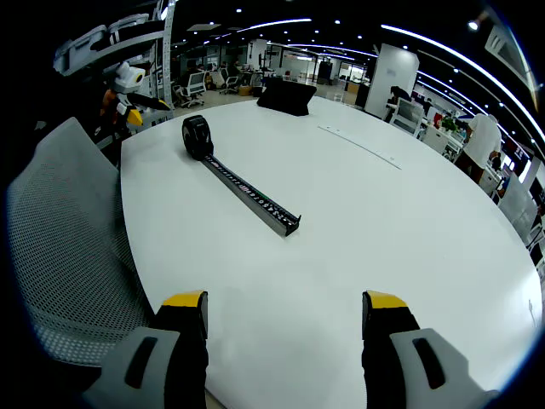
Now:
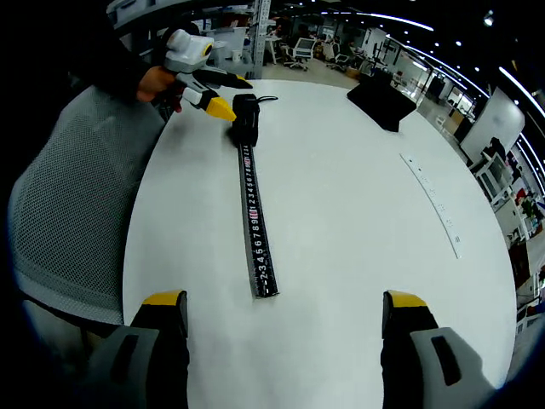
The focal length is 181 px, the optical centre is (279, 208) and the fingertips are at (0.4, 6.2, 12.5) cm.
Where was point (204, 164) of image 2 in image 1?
[178, 177]
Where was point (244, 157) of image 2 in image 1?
[210, 162]
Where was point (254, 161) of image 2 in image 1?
[220, 162]
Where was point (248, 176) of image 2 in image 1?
[225, 173]
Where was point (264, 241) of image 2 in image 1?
[275, 206]
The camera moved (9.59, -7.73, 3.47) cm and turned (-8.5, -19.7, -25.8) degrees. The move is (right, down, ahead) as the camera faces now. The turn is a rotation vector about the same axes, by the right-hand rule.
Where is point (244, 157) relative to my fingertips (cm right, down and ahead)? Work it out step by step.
Same point in image 1: (210, 162)
Lens distortion: small
Without the rotation = (210, 162) rotated by (8.5, 19.7, 25.8) degrees = (304, 123)
Parallax in x = 304 - 244 = 60 px
Pixels from centre = 304 - 279 = 25 px
Depth = (focal length × move right - pixels from centre × move ahead) / parallax = (181 × 9.59 - 25 × 3.47) / 60 = (1735.79 - 86.75) / 60 = 1649.04 / 60 = 27.5 cm
Right of the camera ≈ -5.4 cm
Down from the camera ≈ -8.2 cm
Offset = (right, down, depth) - fingertips = (-5.4, -8.2, 27.5) - (0.4, 6.2, 12.5) = (-5.8, -14.4, 15.0) cm
Between the fingers? no
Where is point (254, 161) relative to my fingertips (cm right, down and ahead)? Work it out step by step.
Same point in image 1: (220, 162)
Lens distortion: small
Without the rotation = (220, 162) rotated by (8.5, 19.7, 25.8) degrees = (313, 127)
Parallax in x = 313 - 254 = 59 px
Pixels from centre = 313 - 279 = 34 px
Depth = (focal length × move right - pixels from centre × move ahead) / parallax = (181 × 9.59 - 34 × 3.47) / 59 = (1735.79 - 117.98) / 59 = 1617.81 / 59 = 27.4 cm
Right of the camera ≈ -3.9 cm
Down from the camera ≈ -7.4 cm
Offset = (right, down, depth) - fingertips = (-3.9, -7.4, 27.4) - (0.4, 6.2, 12.5) = (-4.3, -13.6, 14.9) cm
Between the fingers? no
